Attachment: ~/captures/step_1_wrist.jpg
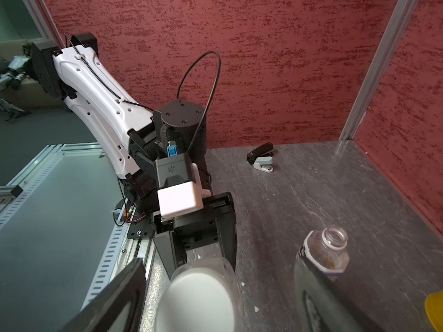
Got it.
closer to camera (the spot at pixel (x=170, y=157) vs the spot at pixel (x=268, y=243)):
The spot at pixel (x=170, y=157)
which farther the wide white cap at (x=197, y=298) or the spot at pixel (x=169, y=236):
The spot at pixel (x=169, y=236)
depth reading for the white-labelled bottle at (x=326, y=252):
0.276 metres
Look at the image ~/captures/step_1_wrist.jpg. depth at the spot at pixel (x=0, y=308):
0.395 metres
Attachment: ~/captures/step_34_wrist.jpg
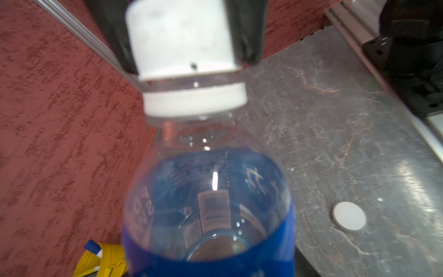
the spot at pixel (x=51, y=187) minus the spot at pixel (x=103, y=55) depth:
-0.199 metres
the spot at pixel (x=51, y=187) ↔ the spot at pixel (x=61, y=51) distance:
0.400 metres
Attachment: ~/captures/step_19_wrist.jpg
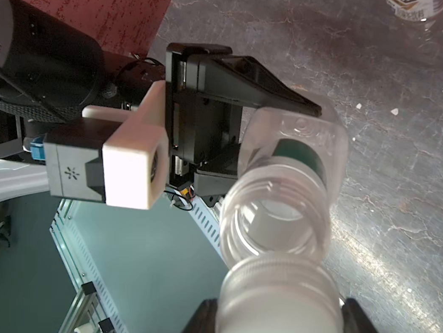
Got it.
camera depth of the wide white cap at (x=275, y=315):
0.080 metres
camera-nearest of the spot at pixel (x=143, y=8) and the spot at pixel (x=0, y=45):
The spot at pixel (x=0, y=45)
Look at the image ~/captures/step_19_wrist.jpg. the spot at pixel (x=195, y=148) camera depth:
0.208 metres
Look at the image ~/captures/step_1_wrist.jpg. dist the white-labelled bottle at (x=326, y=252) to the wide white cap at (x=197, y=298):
0.255 metres
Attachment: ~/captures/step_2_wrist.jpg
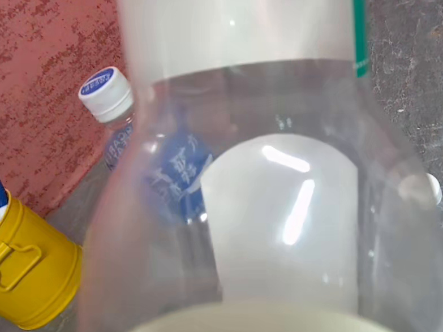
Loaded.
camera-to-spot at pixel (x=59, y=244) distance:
0.462 metres
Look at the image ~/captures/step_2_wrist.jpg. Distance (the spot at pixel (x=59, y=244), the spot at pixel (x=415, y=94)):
0.417 metres
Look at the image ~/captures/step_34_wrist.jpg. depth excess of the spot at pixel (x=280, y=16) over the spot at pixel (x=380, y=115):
0.225 metres
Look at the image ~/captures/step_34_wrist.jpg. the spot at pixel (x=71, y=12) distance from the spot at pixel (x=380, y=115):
0.899 metres
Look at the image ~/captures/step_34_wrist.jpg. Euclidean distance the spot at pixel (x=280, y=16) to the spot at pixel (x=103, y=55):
0.662 metres
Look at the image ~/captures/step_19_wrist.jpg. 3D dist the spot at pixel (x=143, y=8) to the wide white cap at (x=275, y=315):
0.721 metres
